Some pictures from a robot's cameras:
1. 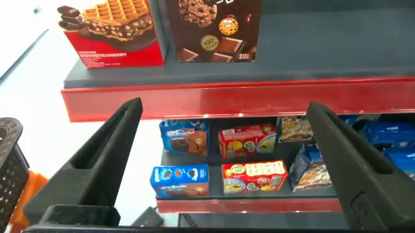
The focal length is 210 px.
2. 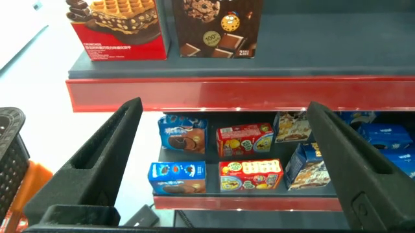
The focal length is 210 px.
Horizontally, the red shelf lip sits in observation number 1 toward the right.
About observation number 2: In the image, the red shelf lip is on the right.
